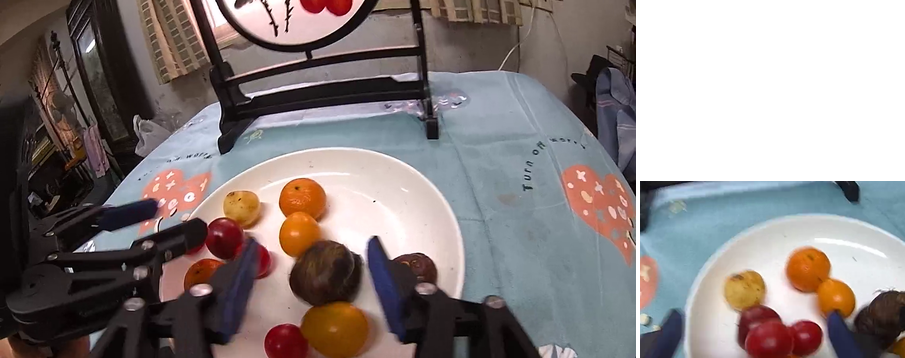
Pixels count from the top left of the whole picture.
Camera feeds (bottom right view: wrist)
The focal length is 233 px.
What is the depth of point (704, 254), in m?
0.271
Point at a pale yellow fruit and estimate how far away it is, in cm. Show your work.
Position in the image: (745, 290)
Edge pixels: (724, 297), (764, 283)
Size in the image = sqrt((764 - 724)^2 + (297 - 283)^2) = 42 px
True size: about 3.7 cm
Distance from the camera = focal length * true size / size in the image = 233 * 3.7 / 42 = 20.5 cm
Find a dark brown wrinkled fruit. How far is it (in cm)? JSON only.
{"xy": [879, 314], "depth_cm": 15.5}
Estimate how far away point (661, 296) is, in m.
0.229
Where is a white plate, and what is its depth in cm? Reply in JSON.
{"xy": [867, 244], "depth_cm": 25.3}
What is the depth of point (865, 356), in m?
0.077
